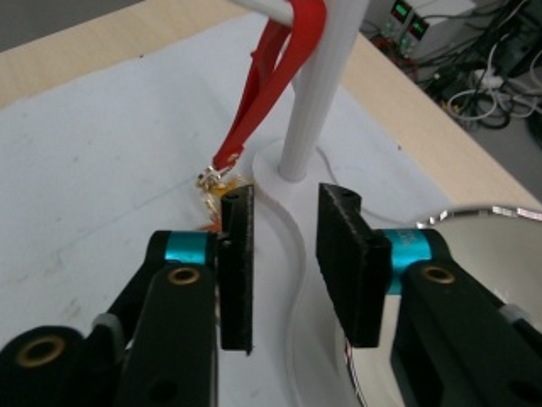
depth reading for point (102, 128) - 28 centimetres
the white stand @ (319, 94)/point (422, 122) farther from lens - Point (422, 122)
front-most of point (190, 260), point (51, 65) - Point (190, 260)
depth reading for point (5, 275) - 22 centimetres
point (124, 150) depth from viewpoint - 27 centimetres
